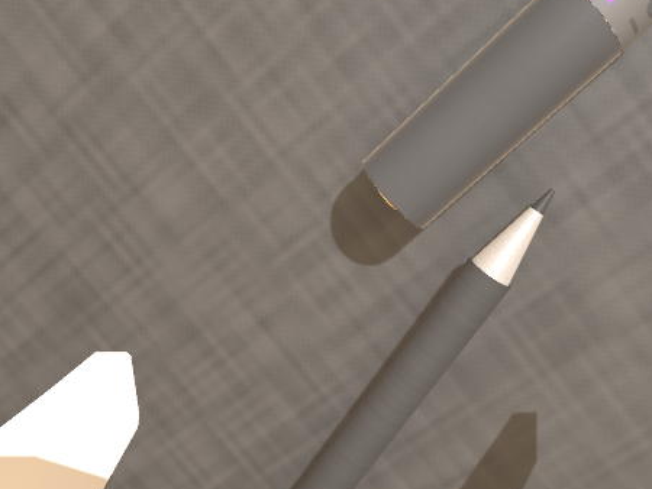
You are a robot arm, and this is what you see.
Need depth of the surface at x=539, y=387 from the camera. No need to be exact. Reply in plain English. Answer: The camera sees the surface at x=539, y=387 at a depth of 16 cm.
camera to the marker at pixel x=394, y=398 distance pls
No need to be exact. Reply in plain English. Answer: The camera sees the marker at pixel x=394, y=398 at a depth of 15 cm.
Along the viewing direction, how far away is the battery at pixel x=522, y=75? No need to be exact. Reply in plain English. Answer: The battery at pixel x=522, y=75 has a depth from the camera of 12 cm.
Quick one: the surface at x=409, y=217 nearer the lens than the surface at x=252, y=101? Answer: yes
what depth is the surface at x=238, y=60 at
No need to be exact. Reply in plain English. Answer: The surface at x=238, y=60 is at a depth of 16 cm.
Camera distance of the surface at x=461, y=125? No need to be exact. Reply in plain English. Answer: The camera is separated from the surface at x=461, y=125 by 13 cm.
How far back from the lens is the surface at x=468, y=379? No need to be exact. Reply in plain English. Answer: The distance from the camera to the surface at x=468, y=379 is 16 cm.
If I'm looking through this camera, how far away is the surface at x=283, y=308? No need to be exact. Reply in plain English. Answer: Seen from the camera, the surface at x=283, y=308 lies at a depth of 17 cm.
